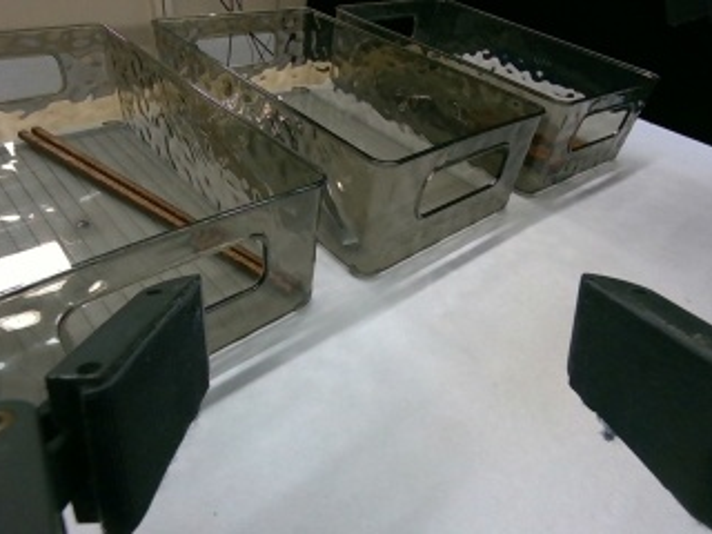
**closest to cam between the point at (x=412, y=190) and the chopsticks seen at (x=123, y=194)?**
point at (x=412, y=190)

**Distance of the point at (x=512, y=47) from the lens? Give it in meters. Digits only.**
0.500

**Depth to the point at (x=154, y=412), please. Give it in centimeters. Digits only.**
7.5

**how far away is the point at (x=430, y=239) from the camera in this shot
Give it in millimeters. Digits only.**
305

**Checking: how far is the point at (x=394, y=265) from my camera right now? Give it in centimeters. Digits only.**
29.4

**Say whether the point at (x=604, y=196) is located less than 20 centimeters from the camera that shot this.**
No

